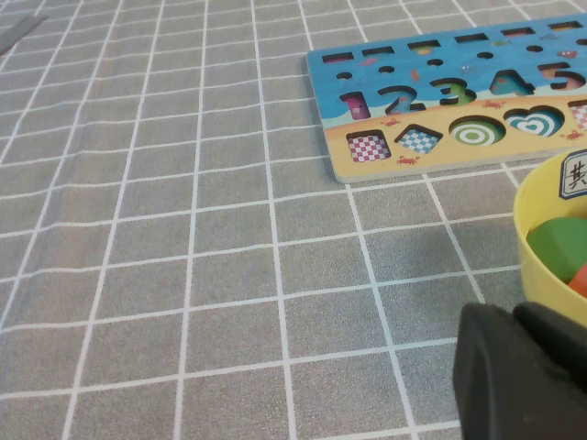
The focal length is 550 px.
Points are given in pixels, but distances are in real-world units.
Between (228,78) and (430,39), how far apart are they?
0.15 m

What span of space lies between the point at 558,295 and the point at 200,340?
148 mm

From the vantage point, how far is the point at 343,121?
0.35 metres

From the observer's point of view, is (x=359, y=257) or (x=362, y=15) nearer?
(x=359, y=257)

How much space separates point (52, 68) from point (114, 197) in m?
0.19

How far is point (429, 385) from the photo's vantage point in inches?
8.87

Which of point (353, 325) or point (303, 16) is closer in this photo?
point (353, 325)

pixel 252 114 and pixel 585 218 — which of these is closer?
pixel 585 218

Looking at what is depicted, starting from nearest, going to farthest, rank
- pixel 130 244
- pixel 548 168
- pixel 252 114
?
pixel 548 168 → pixel 130 244 → pixel 252 114

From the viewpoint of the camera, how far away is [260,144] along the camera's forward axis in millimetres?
354

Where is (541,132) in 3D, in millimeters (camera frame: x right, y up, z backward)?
(149, 55, -329)

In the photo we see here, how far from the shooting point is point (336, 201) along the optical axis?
30.9 cm

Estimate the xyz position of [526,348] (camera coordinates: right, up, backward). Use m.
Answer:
(0.039, -0.020, -0.091)

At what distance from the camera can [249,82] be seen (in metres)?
0.41

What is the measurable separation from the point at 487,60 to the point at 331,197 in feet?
0.54

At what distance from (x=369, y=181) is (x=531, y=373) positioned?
239mm

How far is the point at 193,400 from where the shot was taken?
233mm

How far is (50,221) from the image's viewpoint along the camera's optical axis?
12.69 inches

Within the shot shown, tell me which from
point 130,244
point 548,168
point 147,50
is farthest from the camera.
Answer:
point 147,50

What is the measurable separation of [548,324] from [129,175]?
287 mm

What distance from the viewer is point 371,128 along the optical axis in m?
0.34

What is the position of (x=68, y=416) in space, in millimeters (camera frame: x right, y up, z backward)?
(-91, -79, -233)

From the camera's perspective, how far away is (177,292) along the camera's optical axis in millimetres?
275
